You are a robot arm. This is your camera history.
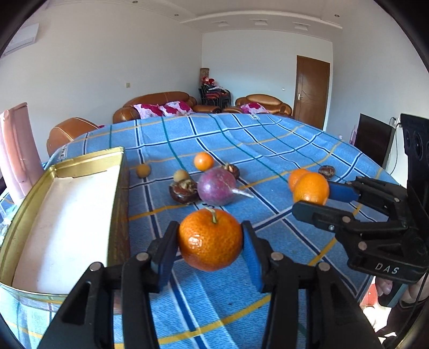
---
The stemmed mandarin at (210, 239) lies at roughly 9 cm from the camera.
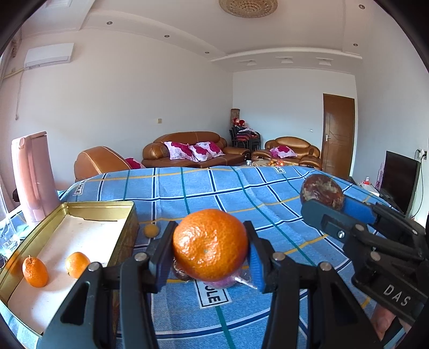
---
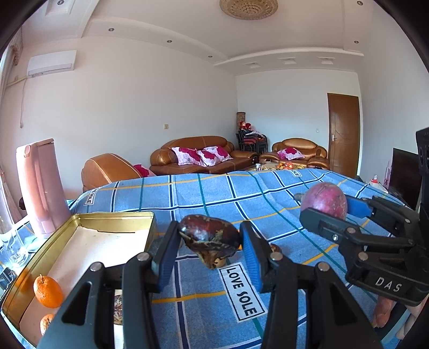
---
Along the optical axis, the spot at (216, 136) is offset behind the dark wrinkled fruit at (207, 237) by 345 cm.
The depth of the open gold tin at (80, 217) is 26 cm.
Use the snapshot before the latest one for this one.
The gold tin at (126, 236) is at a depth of 21 cm.
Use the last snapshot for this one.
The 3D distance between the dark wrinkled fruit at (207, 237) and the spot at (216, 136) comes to 362 cm.
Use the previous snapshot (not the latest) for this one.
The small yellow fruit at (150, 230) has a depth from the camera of 27 cm.
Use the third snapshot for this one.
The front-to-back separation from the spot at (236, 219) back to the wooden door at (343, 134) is 255 cm.
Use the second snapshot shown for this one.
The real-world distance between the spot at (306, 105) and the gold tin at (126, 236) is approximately 445 cm.
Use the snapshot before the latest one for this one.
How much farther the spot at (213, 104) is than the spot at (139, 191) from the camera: 336 cm.
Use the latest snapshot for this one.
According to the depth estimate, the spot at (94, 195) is 36 cm from the camera.
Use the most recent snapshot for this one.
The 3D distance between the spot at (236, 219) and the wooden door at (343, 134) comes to 430 cm.
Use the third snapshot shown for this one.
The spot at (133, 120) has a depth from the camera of 230 cm.
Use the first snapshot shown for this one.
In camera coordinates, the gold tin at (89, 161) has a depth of 27 cm.
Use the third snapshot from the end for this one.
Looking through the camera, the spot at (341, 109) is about 235 cm away.
